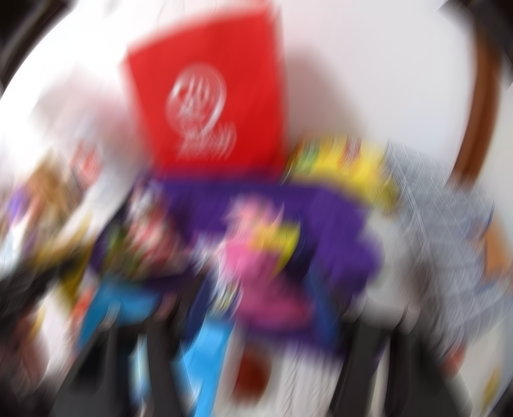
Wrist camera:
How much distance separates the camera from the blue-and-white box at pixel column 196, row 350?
about 11 centimeters
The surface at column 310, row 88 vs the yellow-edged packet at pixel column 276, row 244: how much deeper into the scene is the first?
about 11 centimeters
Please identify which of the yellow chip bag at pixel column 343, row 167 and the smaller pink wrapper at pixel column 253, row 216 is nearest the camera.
the smaller pink wrapper
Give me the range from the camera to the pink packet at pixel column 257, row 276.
about 14 centimeters
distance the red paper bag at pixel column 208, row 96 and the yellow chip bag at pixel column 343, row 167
about 22 centimeters
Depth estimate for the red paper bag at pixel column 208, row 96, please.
about 21 centimeters
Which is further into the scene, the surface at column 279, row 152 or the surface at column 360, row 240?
the surface at column 279, row 152
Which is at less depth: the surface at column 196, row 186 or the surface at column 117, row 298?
the surface at column 117, row 298
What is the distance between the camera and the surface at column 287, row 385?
about 13 centimeters
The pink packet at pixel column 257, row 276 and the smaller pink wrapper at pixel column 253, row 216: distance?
about 9 centimeters
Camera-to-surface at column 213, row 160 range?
about 29 centimeters
